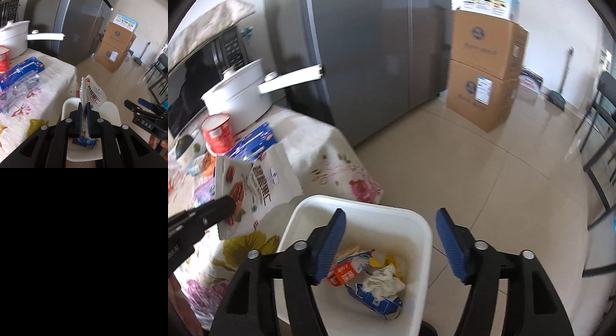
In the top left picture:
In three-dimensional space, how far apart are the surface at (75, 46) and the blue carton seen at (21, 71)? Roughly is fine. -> 50 centimetres.
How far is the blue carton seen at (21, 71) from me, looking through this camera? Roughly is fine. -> 21 centimetres.
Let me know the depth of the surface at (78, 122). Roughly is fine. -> 8 centimetres.
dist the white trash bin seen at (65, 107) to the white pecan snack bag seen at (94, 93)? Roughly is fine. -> 14 centimetres.
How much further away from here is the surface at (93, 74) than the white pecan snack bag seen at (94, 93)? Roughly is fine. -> 69 centimetres.
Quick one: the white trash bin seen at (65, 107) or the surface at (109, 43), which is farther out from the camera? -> The surface at (109, 43).
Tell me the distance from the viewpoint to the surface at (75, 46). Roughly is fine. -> 60 centimetres.
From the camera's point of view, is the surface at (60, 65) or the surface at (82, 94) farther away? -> The surface at (60, 65).
